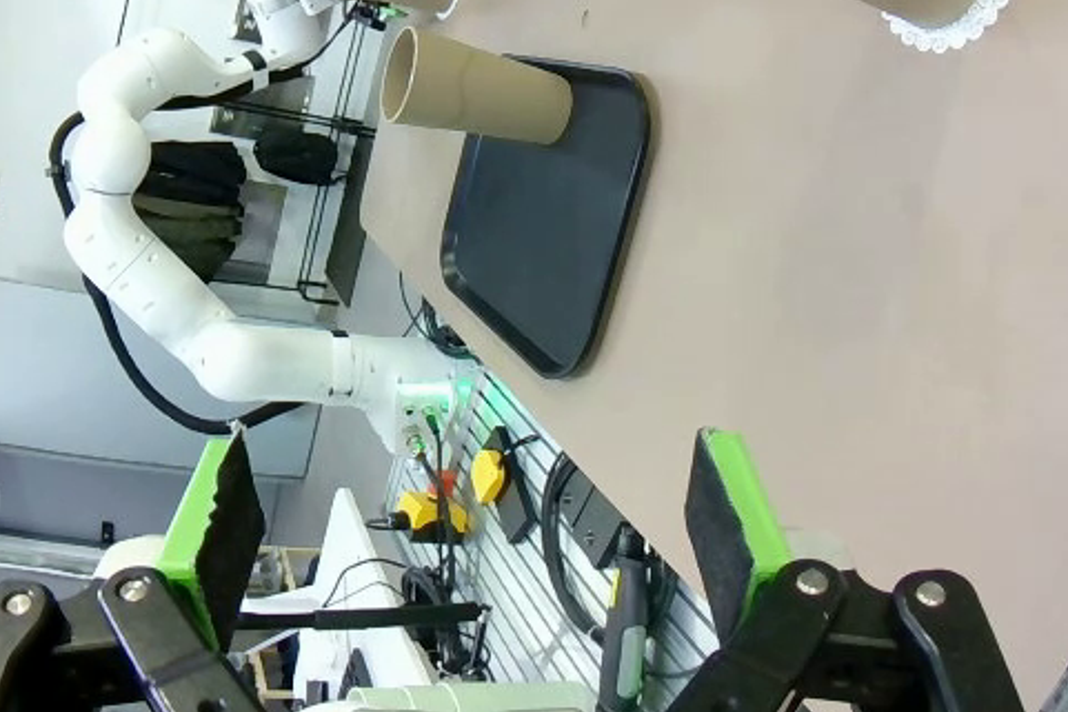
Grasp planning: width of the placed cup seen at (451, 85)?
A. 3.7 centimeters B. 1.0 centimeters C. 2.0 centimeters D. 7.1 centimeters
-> D. 7.1 centimeters
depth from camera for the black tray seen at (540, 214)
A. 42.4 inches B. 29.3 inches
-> B. 29.3 inches
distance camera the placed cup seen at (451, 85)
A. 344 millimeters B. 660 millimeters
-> B. 660 millimeters
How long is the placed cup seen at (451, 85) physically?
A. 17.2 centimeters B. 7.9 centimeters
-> A. 17.2 centimeters
